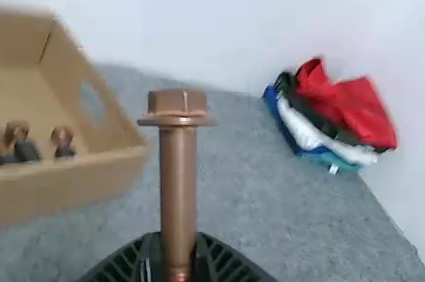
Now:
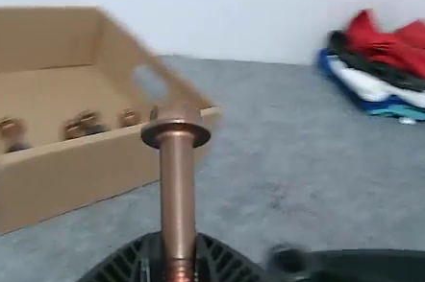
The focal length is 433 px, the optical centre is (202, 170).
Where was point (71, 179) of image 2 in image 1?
out of view
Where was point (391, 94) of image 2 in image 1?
[324, 144]
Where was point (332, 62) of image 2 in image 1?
[279, 103]
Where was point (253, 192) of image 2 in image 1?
hidden
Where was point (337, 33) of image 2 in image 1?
[287, 73]
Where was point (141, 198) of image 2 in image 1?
[59, 222]
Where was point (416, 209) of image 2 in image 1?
[319, 261]
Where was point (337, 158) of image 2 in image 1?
[259, 200]
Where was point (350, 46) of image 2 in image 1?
[298, 91]
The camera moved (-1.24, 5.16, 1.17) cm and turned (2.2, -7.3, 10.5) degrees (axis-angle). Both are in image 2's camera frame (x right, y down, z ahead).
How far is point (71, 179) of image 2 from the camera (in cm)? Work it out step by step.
Match in image 1: out of view, so can't triangulate
Depth by eye ≈ 29.7 cm
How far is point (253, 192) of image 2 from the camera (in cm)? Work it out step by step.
Match in image 1: hidden, so can't triangulate
Depth by eye ≈ 41.1 cm
